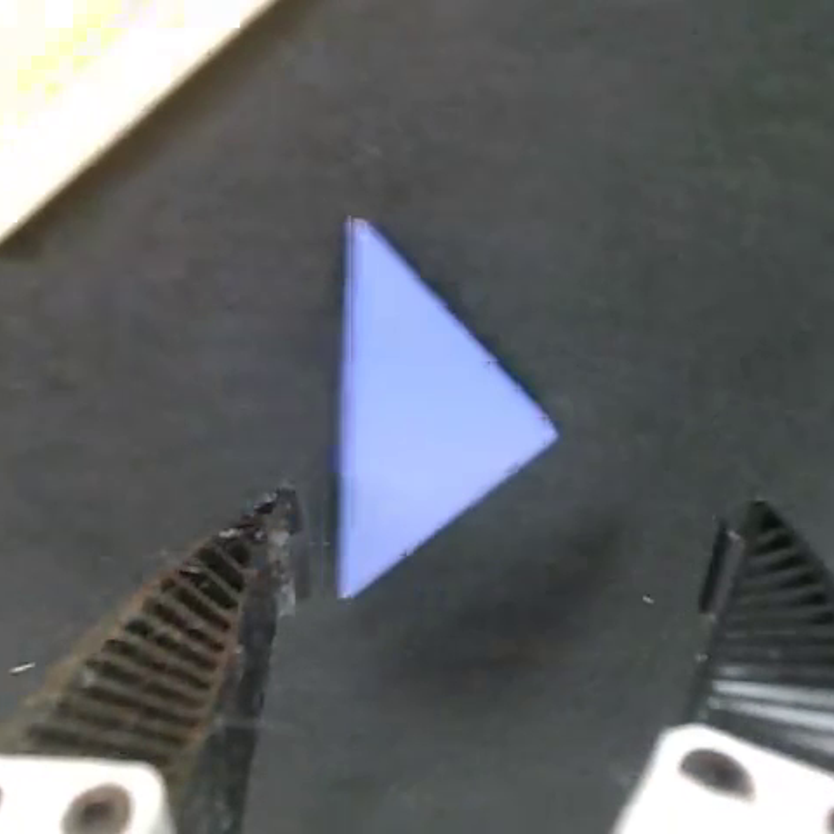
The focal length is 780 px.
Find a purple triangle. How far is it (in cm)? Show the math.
Pixel: (421, 419)
Edges: (337, 407), (545, 414)
Size in the image = √((545 - 337)² + (414 - 407)²) = 208 px
Physical size ≈ 3.7 cm
Distance from the camera = focal length · physical size / size in the image = 780 · 3.7 / 208 = 13.9 cm
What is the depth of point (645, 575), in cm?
15.4
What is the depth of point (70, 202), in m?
0.119
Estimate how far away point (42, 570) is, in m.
0.147
